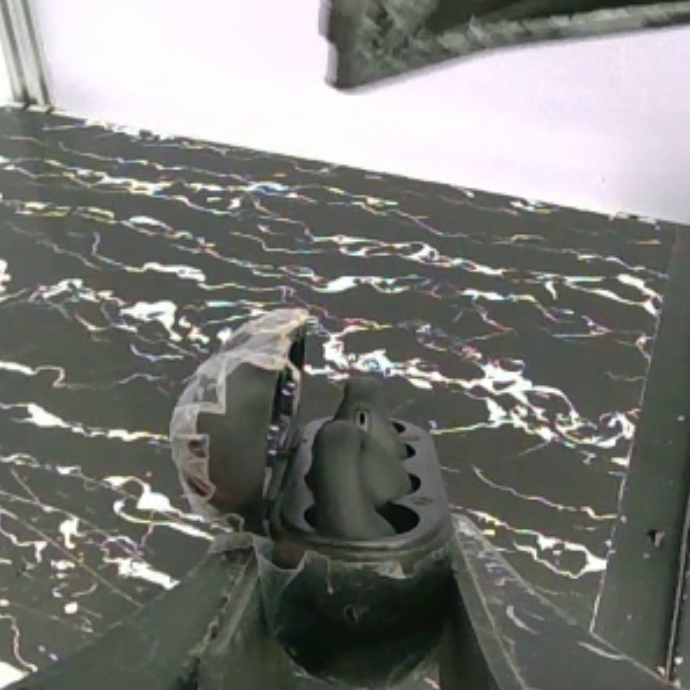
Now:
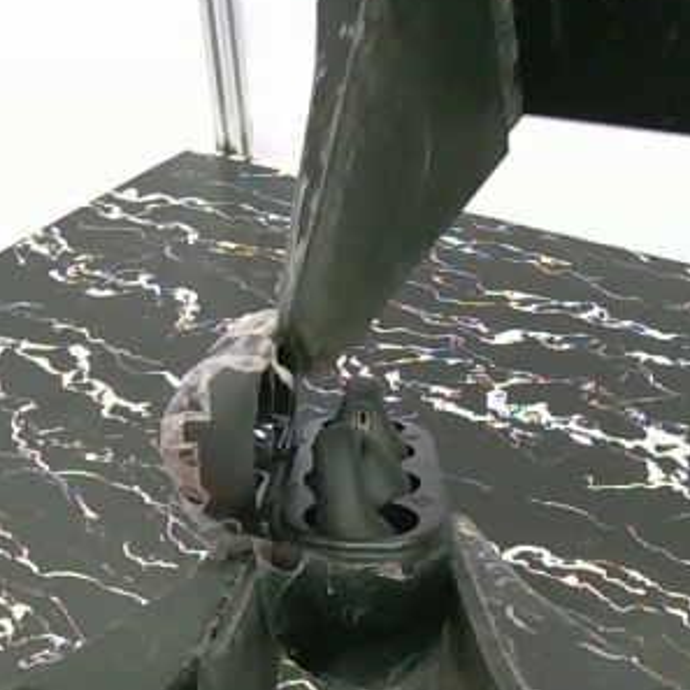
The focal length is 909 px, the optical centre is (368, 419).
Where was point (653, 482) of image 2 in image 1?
[495, 420]
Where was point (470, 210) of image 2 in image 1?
[291, 154]
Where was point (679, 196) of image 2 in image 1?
[498, 128]
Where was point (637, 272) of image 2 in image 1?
[463, 208]
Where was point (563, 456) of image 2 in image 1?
[405, 403]
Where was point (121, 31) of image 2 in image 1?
out of view
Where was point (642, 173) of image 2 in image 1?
[461, 106]
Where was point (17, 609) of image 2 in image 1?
out of view
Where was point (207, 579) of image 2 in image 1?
on the gripper
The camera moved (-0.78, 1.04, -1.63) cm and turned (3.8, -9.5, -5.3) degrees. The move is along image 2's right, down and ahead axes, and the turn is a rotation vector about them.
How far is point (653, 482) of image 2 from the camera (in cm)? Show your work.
Same point in image 1: (495, 420)
Lens distortion: small
Corrected for the turn = (495, 420) rotated by (-3.8, 9.5, 5.3) degrees = (651, 501)
Shift in y = 501 - 482 = 19 px
Pixels from centre = 501 - 419 = 82 px
Depth = (focal length * move down - pixels from centre * move ahead) / shift = (909 * 1.04 - 82 * (-1.63)) / 19 = (945.36 - (-133.66)) / 19 = 1079.02 / 19 = 56.8 cm
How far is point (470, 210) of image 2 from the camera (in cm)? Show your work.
Same point in image 1: (291, 154)
Lens distortion: small
Corrected for the turn = (291, 154) rotated by (-3.8, 9.5, 5.3) degrees = (464, 219)
Shift in y = 219 - 210 = 9 px, too small to triangulate
Depth: about 87.3 cm
